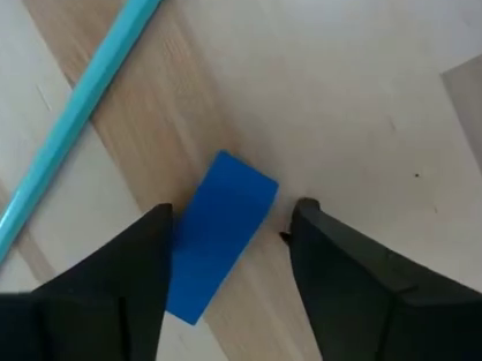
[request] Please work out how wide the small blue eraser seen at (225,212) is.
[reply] approx. 1.8 cm
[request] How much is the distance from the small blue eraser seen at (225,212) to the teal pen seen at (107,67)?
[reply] approx. 4.6 cm
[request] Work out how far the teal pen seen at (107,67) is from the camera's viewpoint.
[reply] approx. 8.9 cm
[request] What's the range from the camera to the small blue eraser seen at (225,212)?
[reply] approx. 9.4 cm
